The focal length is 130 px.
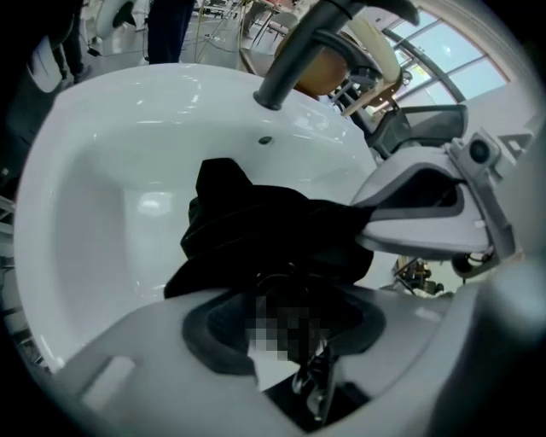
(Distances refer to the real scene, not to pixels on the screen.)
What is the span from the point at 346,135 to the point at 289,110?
7.17 inches

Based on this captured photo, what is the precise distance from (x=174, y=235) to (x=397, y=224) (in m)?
0.269

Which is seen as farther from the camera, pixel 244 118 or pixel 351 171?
pixel 351 171

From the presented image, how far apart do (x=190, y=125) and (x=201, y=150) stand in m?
0.044

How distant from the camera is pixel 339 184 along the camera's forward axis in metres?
0.339

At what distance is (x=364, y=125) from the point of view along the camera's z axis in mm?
559

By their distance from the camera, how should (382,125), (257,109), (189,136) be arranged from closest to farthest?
(189,136) → (257,109) → (382,125)

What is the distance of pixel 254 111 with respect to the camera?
0.158m

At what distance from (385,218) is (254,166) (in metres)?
0.225

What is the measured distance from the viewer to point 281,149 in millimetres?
216

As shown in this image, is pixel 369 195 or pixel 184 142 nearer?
pixel 369 195

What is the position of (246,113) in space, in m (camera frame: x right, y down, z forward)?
(-0.046, -0.148, 0.152)

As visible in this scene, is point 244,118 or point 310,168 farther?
point 310,168

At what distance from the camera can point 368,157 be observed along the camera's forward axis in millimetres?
323

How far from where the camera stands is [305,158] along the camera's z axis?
25.2cm

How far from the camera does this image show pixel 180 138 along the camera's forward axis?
5.01 inches

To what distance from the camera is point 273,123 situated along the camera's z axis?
17.5 centimetres

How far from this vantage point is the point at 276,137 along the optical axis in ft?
0.620

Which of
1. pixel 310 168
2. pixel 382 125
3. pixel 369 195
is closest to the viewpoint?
pixel 369 195

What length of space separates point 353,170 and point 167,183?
1.362 ft

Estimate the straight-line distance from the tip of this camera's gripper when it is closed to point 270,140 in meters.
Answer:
0.197

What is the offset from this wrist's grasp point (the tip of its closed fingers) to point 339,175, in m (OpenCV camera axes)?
(0.159, -0.169, 0.217)

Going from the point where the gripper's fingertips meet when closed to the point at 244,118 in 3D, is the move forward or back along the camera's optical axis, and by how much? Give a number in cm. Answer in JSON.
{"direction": "forward", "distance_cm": 4.0}

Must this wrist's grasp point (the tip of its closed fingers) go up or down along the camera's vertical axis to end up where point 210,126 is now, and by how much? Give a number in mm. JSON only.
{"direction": "up", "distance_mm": 169}

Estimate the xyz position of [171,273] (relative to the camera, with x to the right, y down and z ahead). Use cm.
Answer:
(-16.8, 8.8, 15.8)

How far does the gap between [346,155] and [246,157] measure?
23.1 cm

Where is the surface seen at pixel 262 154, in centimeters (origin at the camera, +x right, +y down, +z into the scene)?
(-3.0, -11.2, 21.3)
